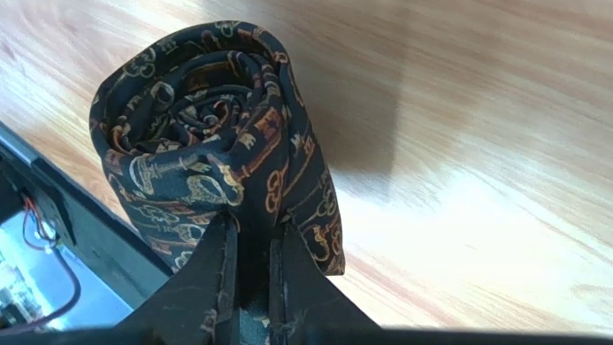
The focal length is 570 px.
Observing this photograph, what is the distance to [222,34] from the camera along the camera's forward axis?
6.64 inches

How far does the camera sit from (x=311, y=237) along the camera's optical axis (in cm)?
15.8

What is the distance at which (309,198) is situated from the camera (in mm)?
155

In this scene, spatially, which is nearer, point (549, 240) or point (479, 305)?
point (549, 240)

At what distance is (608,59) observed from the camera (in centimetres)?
12.6

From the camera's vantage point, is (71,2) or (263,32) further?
(71,2)

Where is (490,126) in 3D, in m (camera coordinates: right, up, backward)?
(0.049, 0.012, -0.156)

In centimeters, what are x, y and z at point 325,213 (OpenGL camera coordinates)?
(0.5, -1.2, -16.3)

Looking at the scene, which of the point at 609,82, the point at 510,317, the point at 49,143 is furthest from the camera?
the point at 49,143

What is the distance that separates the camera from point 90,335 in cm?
3.3

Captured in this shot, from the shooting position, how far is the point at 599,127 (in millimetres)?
137

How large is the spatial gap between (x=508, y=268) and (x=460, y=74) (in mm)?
66

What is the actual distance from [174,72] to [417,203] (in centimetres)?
9.0

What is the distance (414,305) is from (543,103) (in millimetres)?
110

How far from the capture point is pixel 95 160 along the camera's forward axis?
1.308 feet

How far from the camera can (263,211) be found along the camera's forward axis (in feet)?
0.446

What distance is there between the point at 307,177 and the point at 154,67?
0.060m
